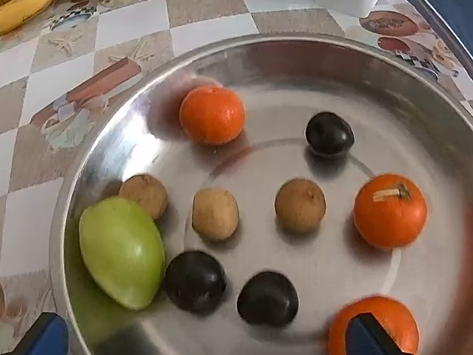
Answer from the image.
Is the mango at (x=121, y=259) too wide for the jaws at an opening of 50mm?
(a) Yes (b) No
(b)
In the photo, is the mango at (x=121, y=259) further right or further left than the worktop at (x=206, y=23)?
(a) right (b) left
(b)
In the image, is the mango at (x=121, y=259) down or up with respect to the worktop at (x=206, y=23)?
(a) up (b) down
(b)
Tell me whether the mango at (x=121, y=259) has to head closer to the camera or farther from the camera to reach the worktop at (x=206, y=23).
(a) farther (b) closer
(a)
